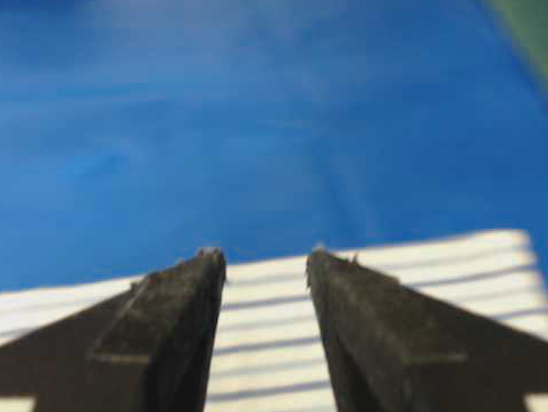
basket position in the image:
No basket in view
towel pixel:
(268, 378)
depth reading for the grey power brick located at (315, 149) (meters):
No grey power brick visible
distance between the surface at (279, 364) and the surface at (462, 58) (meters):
0.31
